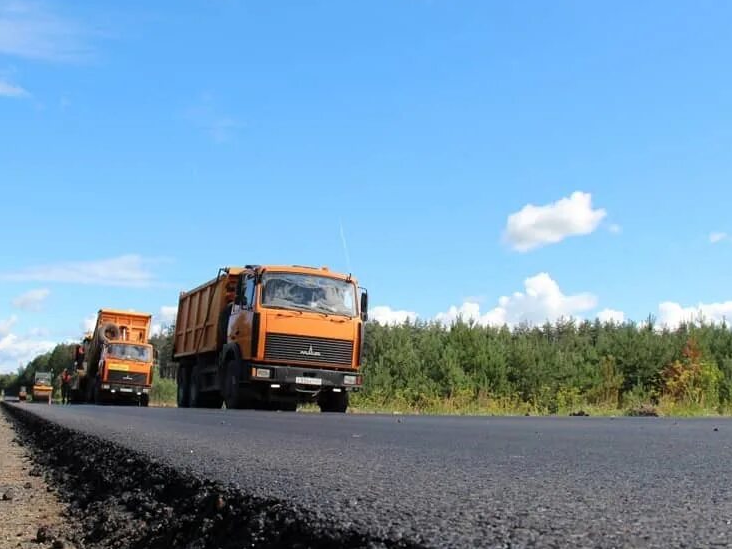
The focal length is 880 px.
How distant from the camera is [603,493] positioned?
2.78 metres

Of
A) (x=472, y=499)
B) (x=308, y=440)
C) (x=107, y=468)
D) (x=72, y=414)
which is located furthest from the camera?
(x=72, y=414)

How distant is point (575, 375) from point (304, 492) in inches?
1061

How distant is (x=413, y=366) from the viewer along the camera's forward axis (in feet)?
98.5

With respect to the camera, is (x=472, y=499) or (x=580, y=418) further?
(x=580, y=418)

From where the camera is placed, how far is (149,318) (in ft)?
110

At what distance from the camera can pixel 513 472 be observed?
352 cm

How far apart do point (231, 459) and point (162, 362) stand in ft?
228

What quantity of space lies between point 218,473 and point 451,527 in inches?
64.3

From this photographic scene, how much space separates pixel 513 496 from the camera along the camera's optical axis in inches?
106

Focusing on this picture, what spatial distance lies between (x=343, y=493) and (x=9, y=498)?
2.55 m

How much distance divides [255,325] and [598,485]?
1407 cm

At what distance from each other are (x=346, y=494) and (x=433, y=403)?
21.6 m

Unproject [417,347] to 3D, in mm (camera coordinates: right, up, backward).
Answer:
(1858, -2654, -31889)

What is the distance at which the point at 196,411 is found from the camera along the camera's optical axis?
45.6ft

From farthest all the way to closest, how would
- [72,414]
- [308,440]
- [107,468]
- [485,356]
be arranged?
[485,356] > [72,414] > [308,440] > [107,468]

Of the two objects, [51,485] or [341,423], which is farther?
[341,423]

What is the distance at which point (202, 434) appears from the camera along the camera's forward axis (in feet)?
21.0

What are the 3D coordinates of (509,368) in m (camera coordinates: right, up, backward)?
(4.85, -3.19, -29.90)

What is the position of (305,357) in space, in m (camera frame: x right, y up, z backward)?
(-1.18, -1.62, -17.00)

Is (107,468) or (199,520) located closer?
(199,520)

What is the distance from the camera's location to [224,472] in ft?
11.5

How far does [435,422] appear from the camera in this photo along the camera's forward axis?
922 cm
